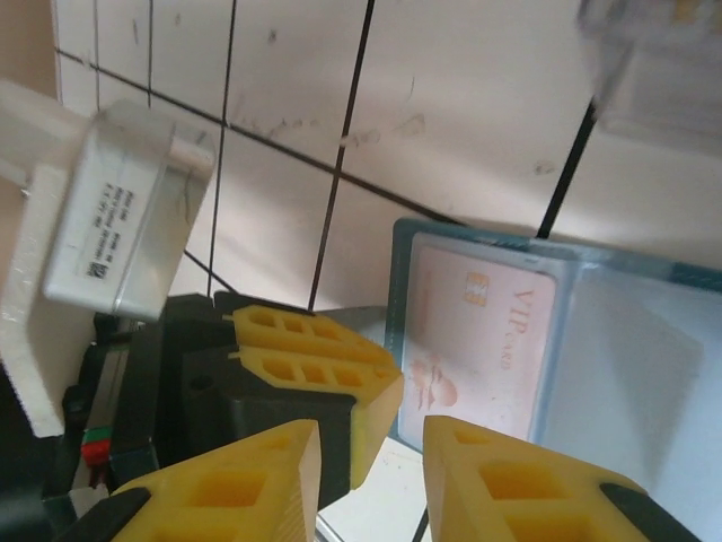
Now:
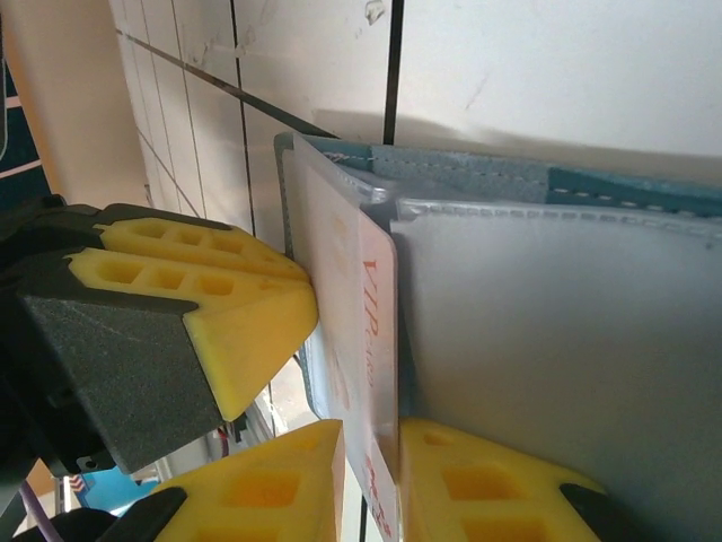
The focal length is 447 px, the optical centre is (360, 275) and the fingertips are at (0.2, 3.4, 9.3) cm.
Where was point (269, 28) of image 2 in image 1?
[404, 140]
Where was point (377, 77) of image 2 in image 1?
[537, 202]
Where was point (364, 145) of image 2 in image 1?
[521, 236]
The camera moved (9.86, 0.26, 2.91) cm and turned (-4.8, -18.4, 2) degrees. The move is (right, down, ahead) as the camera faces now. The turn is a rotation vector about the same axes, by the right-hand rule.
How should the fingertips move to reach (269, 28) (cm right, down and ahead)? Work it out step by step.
Match in image 1: (404, 140)
Lens distortion: small
Corrected for the turn = (404, 140) rotated by (4.8, 18.4, -2) degrees = (557, 79)
Disparity in x = 557 - 269 = 288 px
Pixels from centre = 557 - 360 = 197 px
Depth = (focal length · move right - pixels from centre · move ahead) / disparity = (447 · 9.86 - 197 · 2.91) / 288 = (4407.42 - 573.27) / 288 = 3834.15 / 288 = 13.3 cm
Right of the camera = (x - centre x) · depth / focal length = (269 - 360) · 13.3 / 447 = -2.7 cm
Down from the camera = (y - centre y) · depth / focal length = (28 - 275) · 13.3 / 447 = -7.3 cm
From the fingertips = (right, down, depth) - fingertips = (-2.7, -7.3, 13.3) - (0.2, 3.4, 9.3) = (-2.9, -10.7, 4.0) cm
Would closing now pinch that exact spot? no
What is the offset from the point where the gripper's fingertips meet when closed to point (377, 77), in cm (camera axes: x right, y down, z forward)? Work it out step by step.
Match in image 1: (537, 202)
Lens distortion: small
Corrected for the turn = (537, 202) rotated by (4.8, 18.4, -2) degrees = (737, 132)
Disparity in x = 737 - 377 = 360 px
Pixels from centre = 737 - 360 = 377 px
Depth = (focal length · move right - pixels from centre · move ahead) / disparity = (447 · 9.86 - 377 · 2.91) / 360 = (4407.42 - 1097.07) / 360 = 3310.35 / 360 = 9.2 cm
Right of the camera = (x - centre x) · depth / focal length = (377 - 360) · 9.2 / 447 = 0.3 cm
Down from the camera = (y - centre y) · depth / focal length = (77 - 275) · 9.2 / 447 = -4.1 cm
From the fingertips = (right, down, depth) - fingertips = (0.3, -4.1, 9.2) - (0.2, 3.4, 9.3) = (0.1, -7.5, -0.1) cm
Would closing now pinch that exact spot? no
